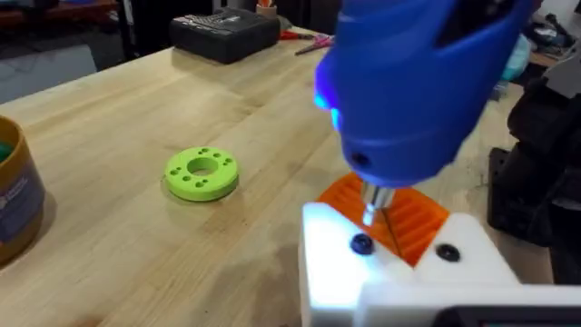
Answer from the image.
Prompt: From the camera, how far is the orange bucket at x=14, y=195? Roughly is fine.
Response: Roughly 279 millimetres.

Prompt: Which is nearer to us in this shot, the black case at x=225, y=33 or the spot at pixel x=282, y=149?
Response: The spot at pixel x=282, y=149 is closest.

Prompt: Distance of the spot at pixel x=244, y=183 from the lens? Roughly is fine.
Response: Close to 421 millimetres.

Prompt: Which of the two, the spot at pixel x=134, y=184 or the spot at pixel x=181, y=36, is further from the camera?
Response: I think the spot at pixel x=181, y=36.

